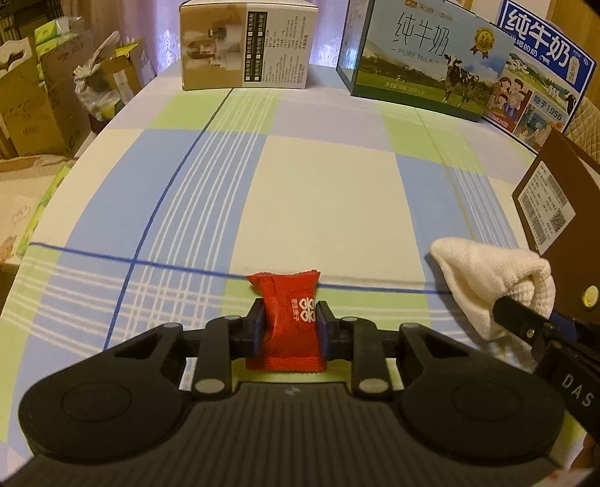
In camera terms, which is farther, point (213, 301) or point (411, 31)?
point (411, 31)

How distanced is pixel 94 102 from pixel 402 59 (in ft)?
2.881

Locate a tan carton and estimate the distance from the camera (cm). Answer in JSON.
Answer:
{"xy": [248, 45], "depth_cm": 30.8}

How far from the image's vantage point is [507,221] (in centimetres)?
26.0

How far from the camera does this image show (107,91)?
0.676 meters

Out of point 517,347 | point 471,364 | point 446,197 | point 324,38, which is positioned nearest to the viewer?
point 471,364

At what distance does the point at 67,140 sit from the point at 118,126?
27.40 inches

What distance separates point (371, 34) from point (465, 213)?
0.272 m

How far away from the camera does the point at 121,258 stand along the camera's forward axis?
0.598 ft

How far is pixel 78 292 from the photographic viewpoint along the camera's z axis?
0.524 ft

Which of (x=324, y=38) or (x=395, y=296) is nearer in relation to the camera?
(x=395, y=296)

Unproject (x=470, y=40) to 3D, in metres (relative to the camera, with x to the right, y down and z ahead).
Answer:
(0.280, -0.314, 0.289)

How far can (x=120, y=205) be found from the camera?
21.2cm

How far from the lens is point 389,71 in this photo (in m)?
0.350

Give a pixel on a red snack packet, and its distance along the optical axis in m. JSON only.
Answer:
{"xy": [287, 318], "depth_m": 0.141}

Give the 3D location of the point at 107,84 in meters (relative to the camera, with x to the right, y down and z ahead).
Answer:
(-0.618, -0.512, 0.671)

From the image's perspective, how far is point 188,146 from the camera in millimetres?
267

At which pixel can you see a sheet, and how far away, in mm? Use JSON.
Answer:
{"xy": [319, 180], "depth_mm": 255}

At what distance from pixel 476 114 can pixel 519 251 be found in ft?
1.357

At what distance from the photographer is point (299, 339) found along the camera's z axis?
138 millimetres
